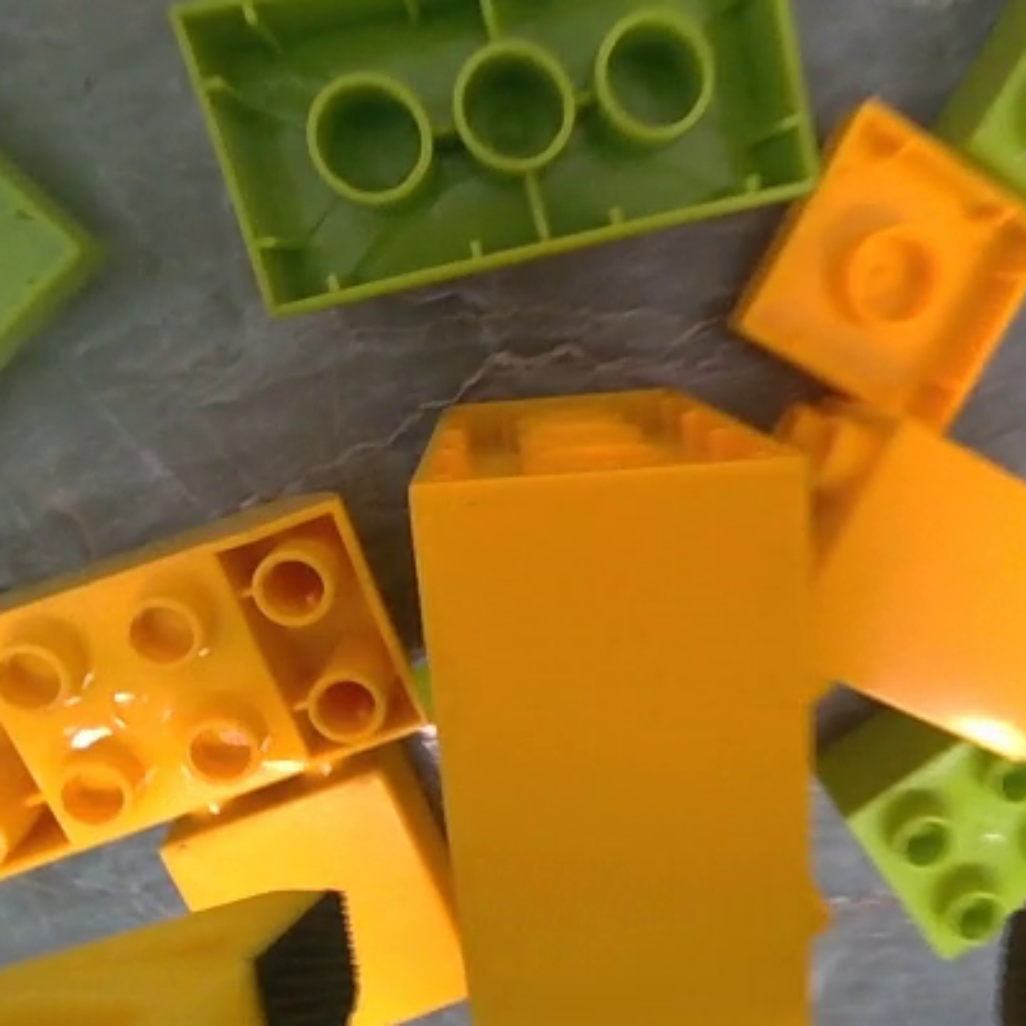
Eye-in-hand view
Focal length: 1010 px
Would the orange brick at (x=889, y=287) get closer to the centre if the camera's view shifted left? -> No
If the gripper drifted off the orange brick at (x=889, y=287) and ended up over the green lego at (x=430, y=118), which way did it drift, right or left? -> Left
